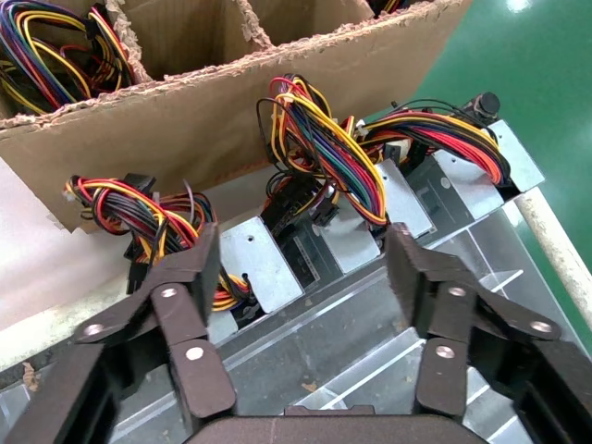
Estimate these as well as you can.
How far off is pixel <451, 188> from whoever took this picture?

33.3 cm

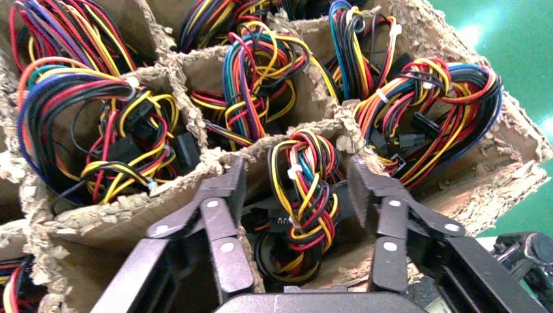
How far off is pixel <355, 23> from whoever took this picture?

18.0 cm

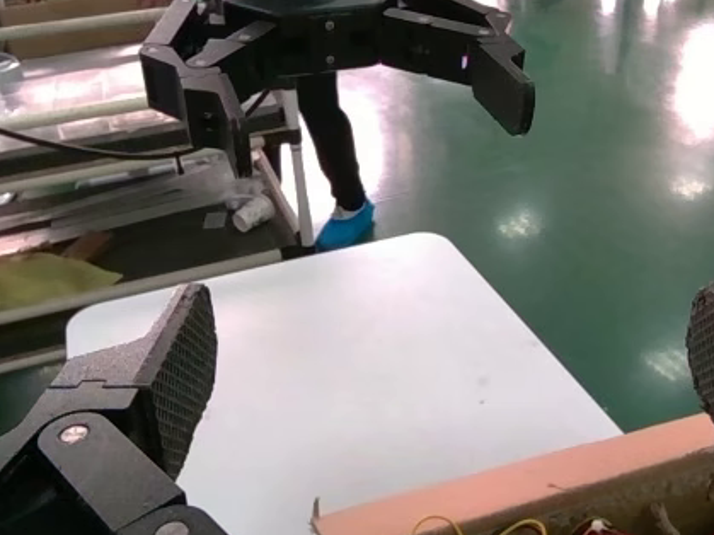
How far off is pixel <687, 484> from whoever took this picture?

44.0 cm

